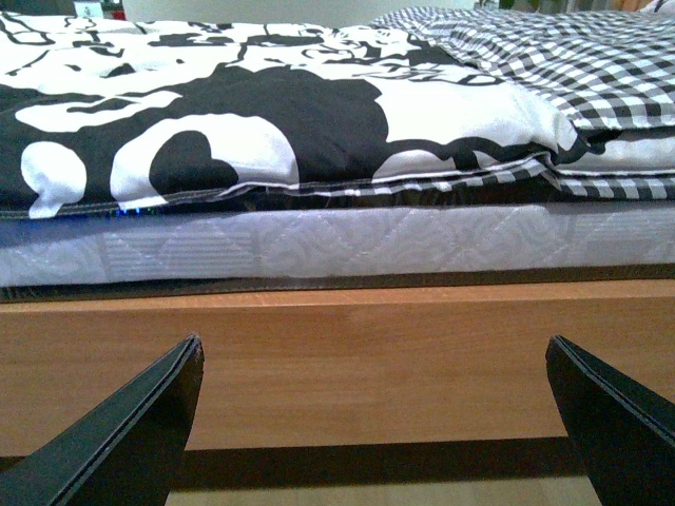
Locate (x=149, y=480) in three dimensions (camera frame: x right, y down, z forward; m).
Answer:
(-0.034, 0.040, 0.075)

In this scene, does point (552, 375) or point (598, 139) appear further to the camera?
point (598, 139)

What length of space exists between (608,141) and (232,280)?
0.275m

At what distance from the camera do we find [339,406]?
0.340 m

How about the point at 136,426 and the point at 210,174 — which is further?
the point at 210,174

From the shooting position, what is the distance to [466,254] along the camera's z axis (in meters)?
0.304

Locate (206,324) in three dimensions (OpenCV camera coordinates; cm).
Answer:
(-8.9, 4.5, 28.6)

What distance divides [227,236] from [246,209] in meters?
0.023

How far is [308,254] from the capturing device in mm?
291

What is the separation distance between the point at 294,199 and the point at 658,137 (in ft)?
0.819

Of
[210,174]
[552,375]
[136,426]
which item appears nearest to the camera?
[136,426]

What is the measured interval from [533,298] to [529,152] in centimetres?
10.2

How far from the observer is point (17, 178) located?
0.794 ft

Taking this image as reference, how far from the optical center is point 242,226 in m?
0.272

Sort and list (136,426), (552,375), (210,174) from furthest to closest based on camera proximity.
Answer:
(210,174) → (552,375) → (136,426)

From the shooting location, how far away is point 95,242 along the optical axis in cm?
26.7

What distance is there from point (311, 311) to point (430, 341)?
9.3 cm

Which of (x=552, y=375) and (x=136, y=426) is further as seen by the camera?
(x=552, y=375)

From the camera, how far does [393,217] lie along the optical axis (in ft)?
0.919

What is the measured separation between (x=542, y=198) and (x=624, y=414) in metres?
0.236

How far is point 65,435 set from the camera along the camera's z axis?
6.6cm

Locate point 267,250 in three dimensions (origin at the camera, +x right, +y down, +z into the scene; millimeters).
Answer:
(-47, -5, 285)

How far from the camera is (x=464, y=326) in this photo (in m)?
0.305
